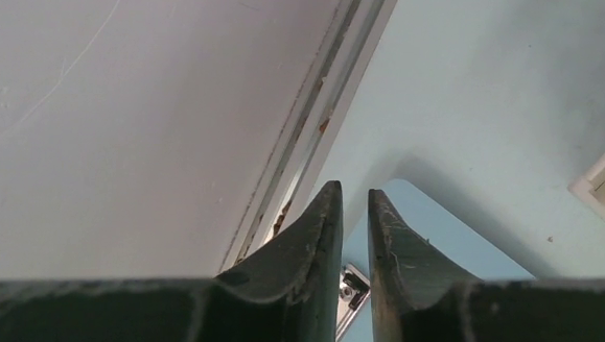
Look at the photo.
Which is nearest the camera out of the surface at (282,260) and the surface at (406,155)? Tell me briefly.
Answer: Should be the surface at (282,260).
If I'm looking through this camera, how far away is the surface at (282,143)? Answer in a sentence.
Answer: The camera is 15.0 in from the surface at (282,143).
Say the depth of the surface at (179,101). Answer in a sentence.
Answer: That's 11.8 in.
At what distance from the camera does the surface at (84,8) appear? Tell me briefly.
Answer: Somewhere near 9.1 in.
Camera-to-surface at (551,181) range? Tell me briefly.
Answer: Looks like 8.5 in.
